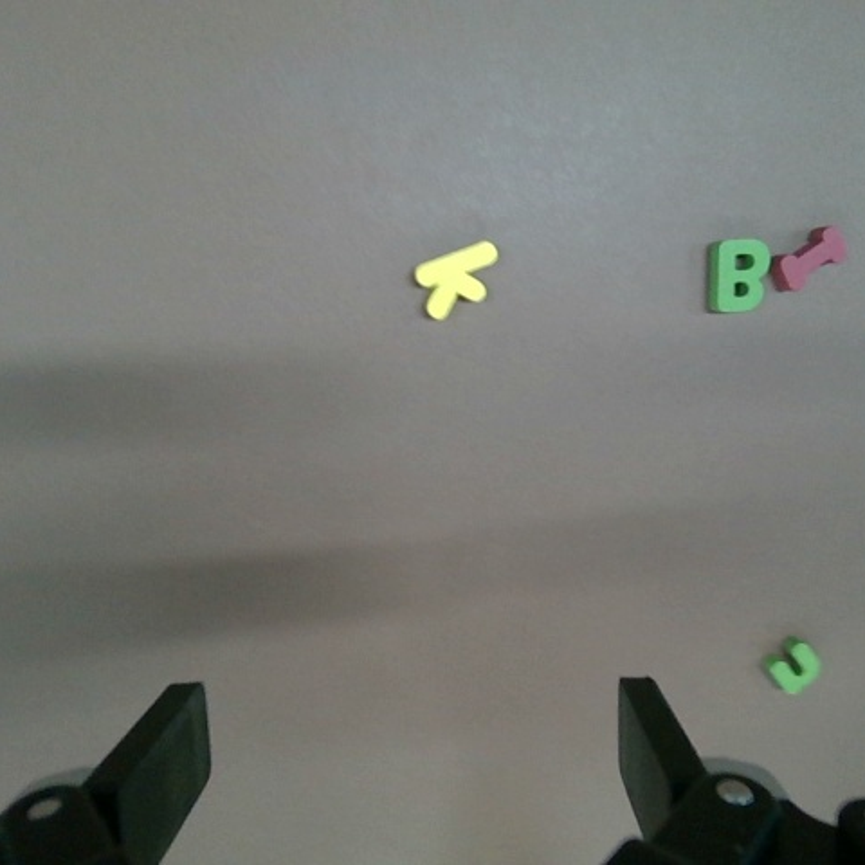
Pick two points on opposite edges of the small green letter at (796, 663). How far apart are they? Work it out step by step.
Actual size ≈ 2.6 cm
Opposite edges: (775, 683), (812, 649)
Size in pixels = √((812 − 775)² + (683 − 649)²) = 50 px
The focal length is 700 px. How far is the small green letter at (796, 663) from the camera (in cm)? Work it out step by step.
Distance from the camera = focal length × actual size / size in pixels = 700 × 2.6 / 50 = 36.4 cm
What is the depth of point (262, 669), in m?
0.31
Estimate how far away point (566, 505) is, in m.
0.32
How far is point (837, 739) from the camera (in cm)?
38.5
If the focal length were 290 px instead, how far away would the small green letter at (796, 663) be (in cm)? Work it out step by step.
Distance from the camera = focal length × actual size / size in pixels = 290 × 2.6 / 50 = 15.1 cm
